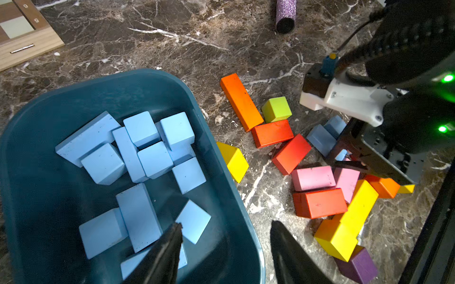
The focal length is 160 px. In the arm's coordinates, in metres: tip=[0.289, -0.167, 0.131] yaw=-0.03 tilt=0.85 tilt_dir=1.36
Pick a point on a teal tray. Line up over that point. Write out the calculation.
Teal tray: pixel (49, 122)
Going straight down, the gripper lands at: (207, 216)
Error right in the picture ≈ -0.161 m
Error up in the picture ≈ 0.082 m
Picture right, in the arm's axes = (cos(yaw), sin(yaw)) = (cos(-0.03), sin(-0.03)) = (1.000, -0.030)
Picture up, in the arm's axes = (-sin(yaw), cos(yaw)) = (0.030, 1.000)
Move = error right * picture right + error up * picture up = -0.161 * (1.000, -0.030) + 0.082 * (0.030, 1.000) = (-0.159, 0.087) m
Target = tip + move = (0.289, -0.167) + (-0.159, 0.087) = (0.130, -0.080) m
Distance to move = sqrt((-0.159)^2 + 0.087^2) = 0.181 m
Lined up before moving (within 0.02 m)? 0.181 >= 0.02, so no
